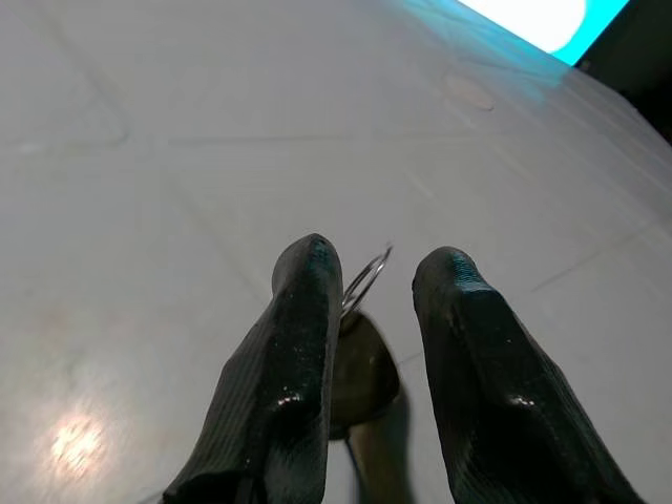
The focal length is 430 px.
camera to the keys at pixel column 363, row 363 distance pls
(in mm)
About 120 mm.

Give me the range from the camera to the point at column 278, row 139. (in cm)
About 18.4 cm.

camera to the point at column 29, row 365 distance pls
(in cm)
About 9.1 cm.

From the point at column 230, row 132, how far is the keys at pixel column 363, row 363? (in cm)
About 10.9 cm.

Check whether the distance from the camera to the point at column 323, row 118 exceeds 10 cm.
Yes.

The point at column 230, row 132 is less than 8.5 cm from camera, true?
No.

